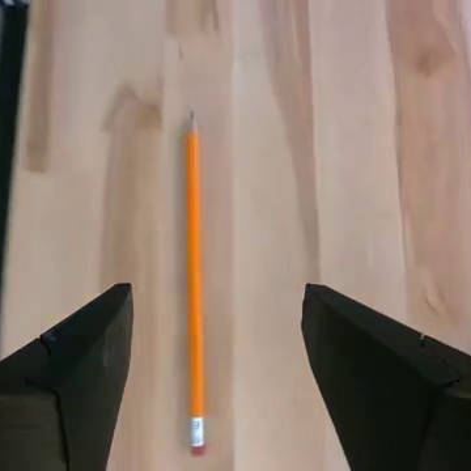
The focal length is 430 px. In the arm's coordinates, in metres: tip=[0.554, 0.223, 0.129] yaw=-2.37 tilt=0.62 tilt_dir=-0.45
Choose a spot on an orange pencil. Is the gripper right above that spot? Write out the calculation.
Orange pencil: at (194, 280)
Spot straight below the gripper: (261, 313)
Error right in the picture ≈ -0.038 m
Error up in the picture ≈ 0.019 m
Picture right, in the arm's axes = (cos(yaw), sin(yaw)) = (cos(-2.37), sin(-2.37)) = (-0.717, -0.697)
Picture up, in the arm's axes = (-sin(yaw), cos(yaw)) = (0.697, -0.717)
Move = error right * picture right + error up * picture up = -0.038 * (-0.717, -0.697) + 0.019 * (0.697, -0.717) = (0.040, 0.013) m
Goal = tip + move = (0.554, 0.223) + (0.040, 0.013) = (0.594, 0.236) m
Length of the move = sqrt(0.040^2 + 0.013^2) = 0.042 m
Lined up (within 0.02 m)? 0.042 >= 0.02, so no
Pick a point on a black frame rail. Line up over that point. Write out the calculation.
Black frame rail: at (8, 157)
Spot straight below the gripper: (261, 313)
Error right in the picture ≈ -0.161 m
Error up in the picture ≈ 0.102 m
Picture right, in the arm's axes = (cos(yaw), sin(yaw)) = (cos(-2.37), sin(-2.37)) = (-0.717, -0.697)
Picture up, in the arm's axes = (-sin(yaw), cos(yaw)) = (0.697, -0.717)
Move = error right * picture right + error up * picture up = -0.161 * (-0.717, -0.697) + 0.102 * (0.697, -0.717) = (0.187, 0.039) m
Goal = tip + move = (0.554, 0.223) + (0.187, 0.039) = (0.741, 0.262) m
Length of the move = sqrt(0.187^2 + 0.039^2) = 0.191 m
Lined up before the move (within 0.02 m)? 0.191 >= 0.02, so no
